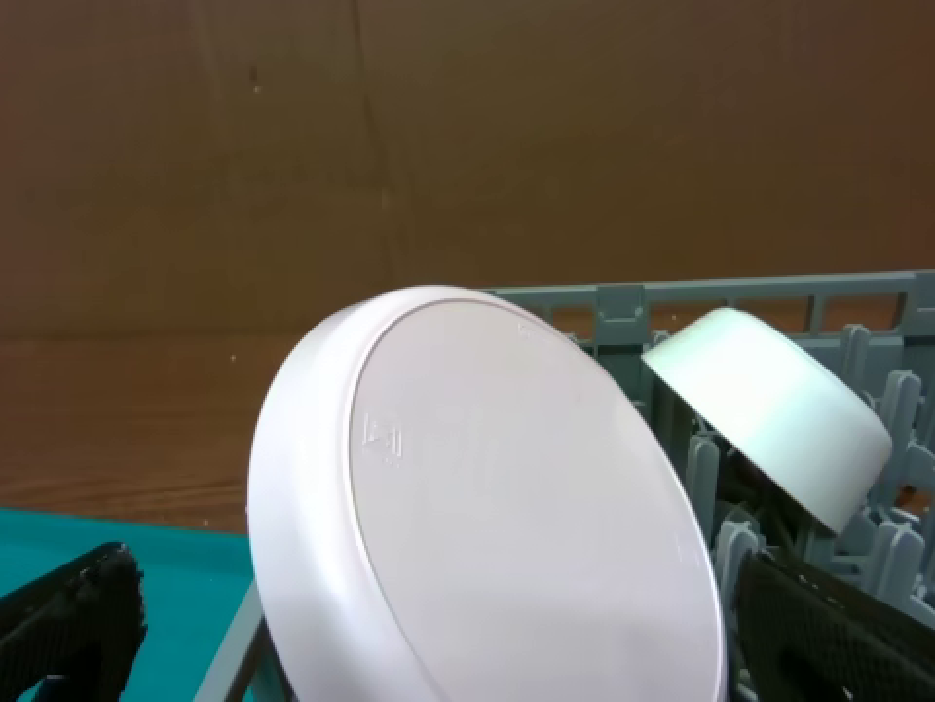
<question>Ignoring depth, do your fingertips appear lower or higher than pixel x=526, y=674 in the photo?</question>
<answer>Higher.</answer>
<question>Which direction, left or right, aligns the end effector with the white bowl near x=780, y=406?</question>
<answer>Right.</answer>
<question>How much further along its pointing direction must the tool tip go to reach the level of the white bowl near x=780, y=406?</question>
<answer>About 15 cm.</answer>
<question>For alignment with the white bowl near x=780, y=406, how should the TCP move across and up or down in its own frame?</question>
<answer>Right 14 cm, down 6 cm.</answer>
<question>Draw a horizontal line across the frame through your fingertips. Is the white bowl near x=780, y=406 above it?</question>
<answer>Yes.</answer>
